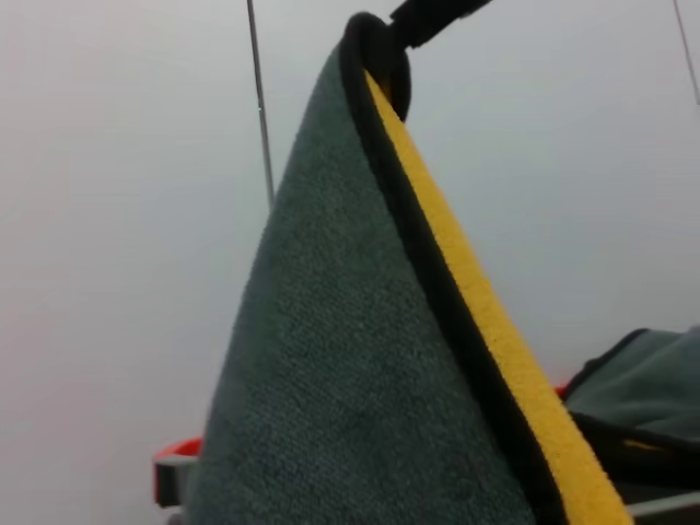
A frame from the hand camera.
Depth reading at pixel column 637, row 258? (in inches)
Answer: About 21.6 inches.
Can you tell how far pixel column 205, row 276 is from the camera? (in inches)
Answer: About 18.7 inches.
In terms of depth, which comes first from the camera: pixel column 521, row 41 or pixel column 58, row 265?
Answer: Pixel column 58, row 265.
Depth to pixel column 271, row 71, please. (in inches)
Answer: About 20.2 inches.
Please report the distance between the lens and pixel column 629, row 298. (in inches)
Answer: About 21.3 inches.
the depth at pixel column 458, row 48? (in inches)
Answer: About 21.9 inches.
